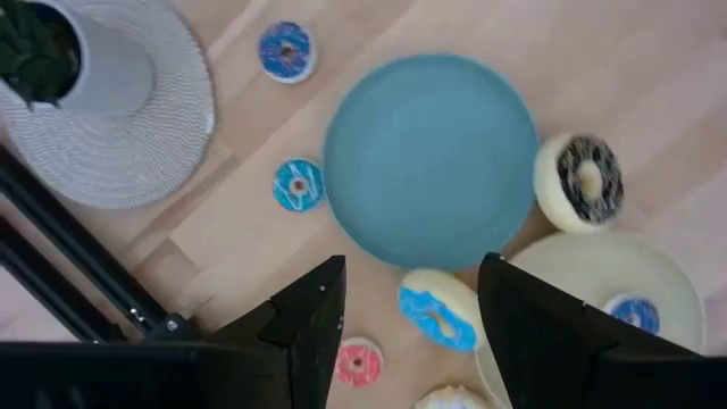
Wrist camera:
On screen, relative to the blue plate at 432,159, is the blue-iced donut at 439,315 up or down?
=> Down.
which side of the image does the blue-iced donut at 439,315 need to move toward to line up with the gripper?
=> Left.
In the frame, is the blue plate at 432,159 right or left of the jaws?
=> Right.
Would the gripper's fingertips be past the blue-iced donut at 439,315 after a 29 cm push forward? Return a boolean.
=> True
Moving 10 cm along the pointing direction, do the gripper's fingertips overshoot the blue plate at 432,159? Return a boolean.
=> False
